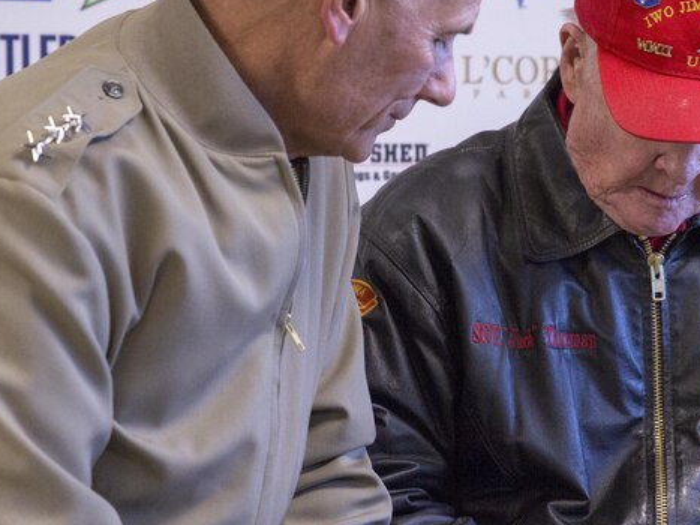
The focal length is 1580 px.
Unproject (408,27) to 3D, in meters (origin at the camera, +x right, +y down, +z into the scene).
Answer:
(0.05, -0.20, 1.36)

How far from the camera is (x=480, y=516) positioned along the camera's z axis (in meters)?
1.83

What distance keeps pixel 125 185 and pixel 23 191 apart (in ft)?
0.33

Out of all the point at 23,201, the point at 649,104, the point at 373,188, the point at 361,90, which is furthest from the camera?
the point at 373,188

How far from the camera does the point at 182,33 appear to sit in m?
1.36

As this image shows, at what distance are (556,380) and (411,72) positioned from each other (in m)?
0.51

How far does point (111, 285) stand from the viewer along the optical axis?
4.03 feet

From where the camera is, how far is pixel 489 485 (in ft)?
6.00

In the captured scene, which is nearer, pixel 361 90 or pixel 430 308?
pixel 361 90

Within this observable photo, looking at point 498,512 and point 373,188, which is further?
point 373,188

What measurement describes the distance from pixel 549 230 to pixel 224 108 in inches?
23.3

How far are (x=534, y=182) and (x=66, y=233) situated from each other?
2.66 ft

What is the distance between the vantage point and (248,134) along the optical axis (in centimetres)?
137

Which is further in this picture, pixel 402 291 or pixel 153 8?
pixel 402 291

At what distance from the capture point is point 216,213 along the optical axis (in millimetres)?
1327

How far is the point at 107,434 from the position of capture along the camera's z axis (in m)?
1.22

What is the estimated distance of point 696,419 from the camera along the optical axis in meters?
1.78

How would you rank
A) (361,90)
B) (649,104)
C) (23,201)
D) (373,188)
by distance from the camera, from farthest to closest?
1. (373,188)
2. (649,104)
3. (361,90)
4. (23,201)

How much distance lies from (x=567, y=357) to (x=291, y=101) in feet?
1.80

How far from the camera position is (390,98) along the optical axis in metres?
1.41

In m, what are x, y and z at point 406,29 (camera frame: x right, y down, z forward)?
(0.05, -0.20, 1.36)

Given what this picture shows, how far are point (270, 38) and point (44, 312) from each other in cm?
34

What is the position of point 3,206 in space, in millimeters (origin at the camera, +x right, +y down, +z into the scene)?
(-251, -40, 1177)
